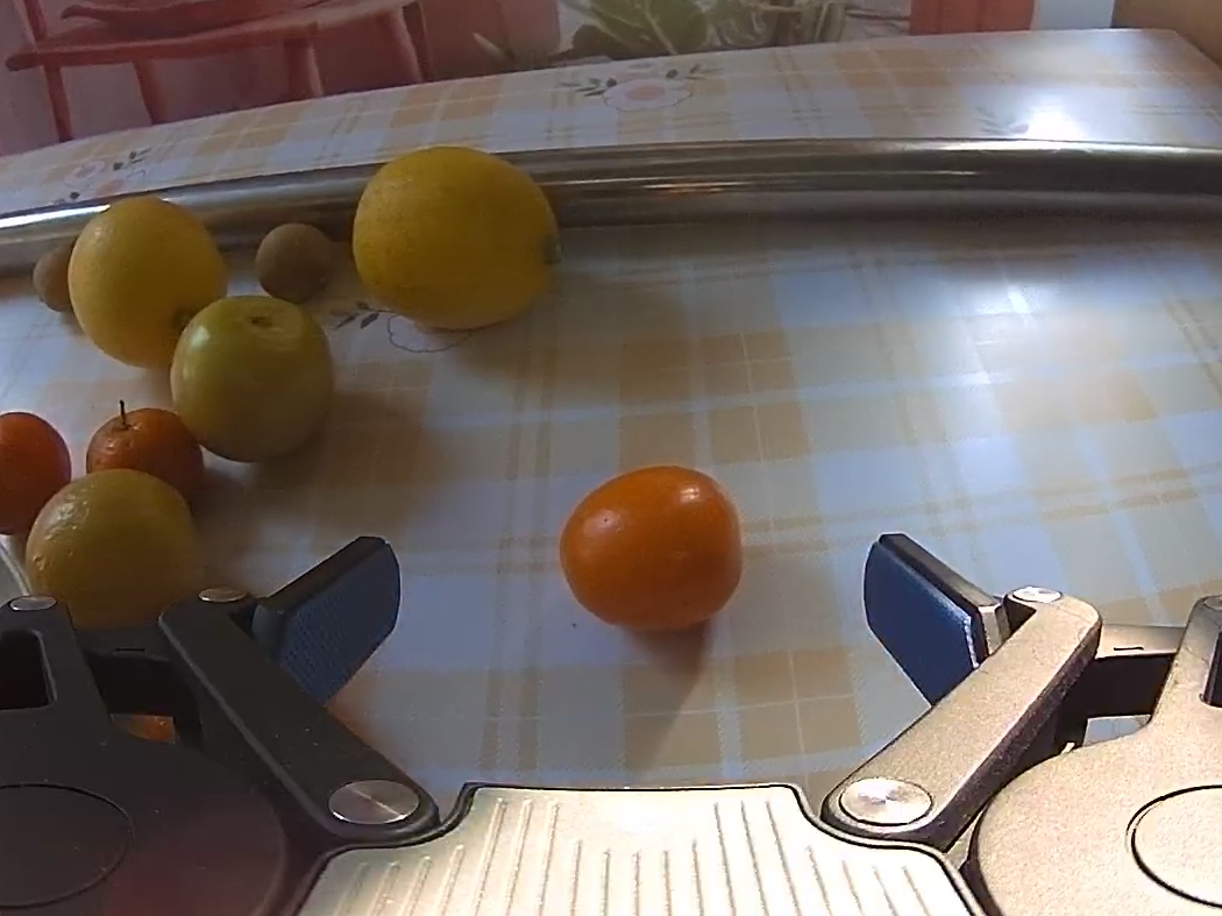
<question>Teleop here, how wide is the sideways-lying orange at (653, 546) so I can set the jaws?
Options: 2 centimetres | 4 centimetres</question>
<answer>4 centimetres</answer>
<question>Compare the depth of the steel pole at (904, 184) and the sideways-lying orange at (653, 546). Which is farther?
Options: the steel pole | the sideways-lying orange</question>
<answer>the steel pole</answer>
